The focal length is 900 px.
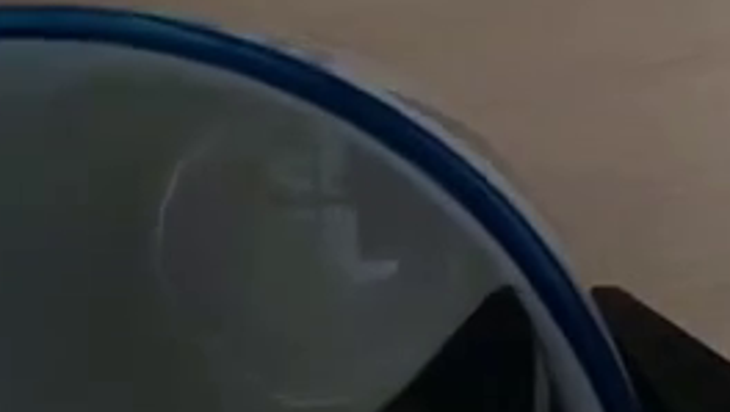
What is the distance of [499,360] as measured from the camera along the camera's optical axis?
3.25 inches

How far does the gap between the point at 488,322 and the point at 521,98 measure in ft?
0.25

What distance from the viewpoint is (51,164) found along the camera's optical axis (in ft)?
0.42

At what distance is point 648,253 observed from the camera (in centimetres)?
15.8

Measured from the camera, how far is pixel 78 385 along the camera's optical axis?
0.15 metres

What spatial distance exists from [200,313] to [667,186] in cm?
8.7

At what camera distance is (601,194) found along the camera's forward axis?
159 millimetres

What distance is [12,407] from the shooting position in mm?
135

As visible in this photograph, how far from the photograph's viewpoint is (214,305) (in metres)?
0.17

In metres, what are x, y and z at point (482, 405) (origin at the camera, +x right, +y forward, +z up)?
(0.010, 0.074, -0.016)

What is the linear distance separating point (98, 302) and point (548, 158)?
80 mm

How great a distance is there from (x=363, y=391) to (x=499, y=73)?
0.06 m

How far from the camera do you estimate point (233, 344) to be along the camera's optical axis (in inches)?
6.63

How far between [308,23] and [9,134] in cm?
6.8

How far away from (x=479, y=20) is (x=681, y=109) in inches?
1.57

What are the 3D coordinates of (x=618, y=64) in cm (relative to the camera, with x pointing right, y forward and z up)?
(4.6, 15.6, 2.5)

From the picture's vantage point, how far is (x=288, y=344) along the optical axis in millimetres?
166

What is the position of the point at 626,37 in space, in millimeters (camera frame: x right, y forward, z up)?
(47, 155, 30)
